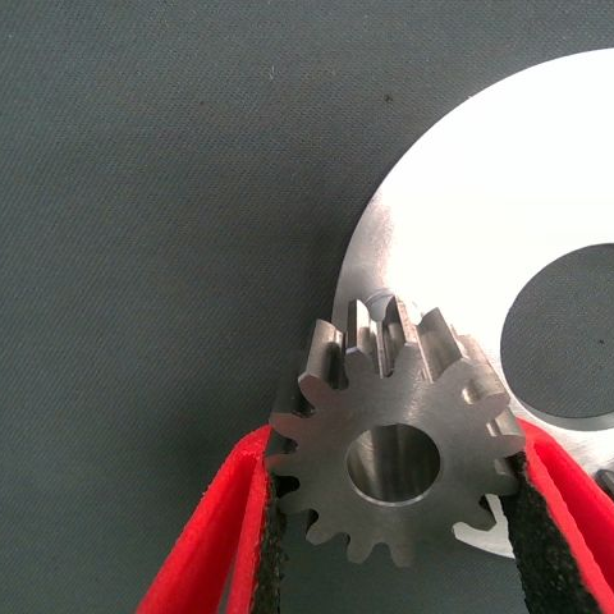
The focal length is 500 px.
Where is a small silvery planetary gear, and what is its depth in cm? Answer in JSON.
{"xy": [422, 412], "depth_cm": 7.6}
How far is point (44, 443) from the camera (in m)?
0.146
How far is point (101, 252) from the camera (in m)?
0.130
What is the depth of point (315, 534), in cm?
8.3
